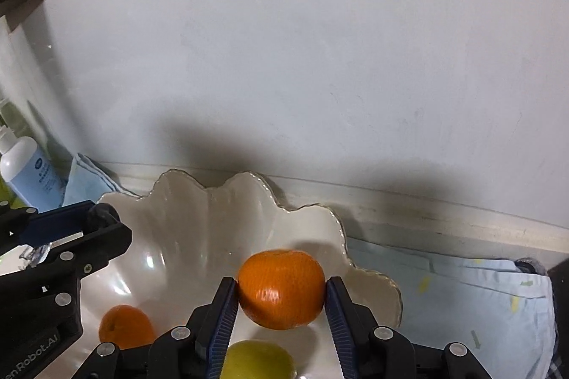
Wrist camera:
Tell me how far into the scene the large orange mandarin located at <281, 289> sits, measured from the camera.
10.4 centimeters
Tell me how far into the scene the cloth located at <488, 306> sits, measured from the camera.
15.6 centimeters
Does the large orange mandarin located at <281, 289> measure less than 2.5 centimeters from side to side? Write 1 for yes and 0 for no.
0
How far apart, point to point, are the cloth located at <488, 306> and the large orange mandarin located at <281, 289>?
18.6 centimeters
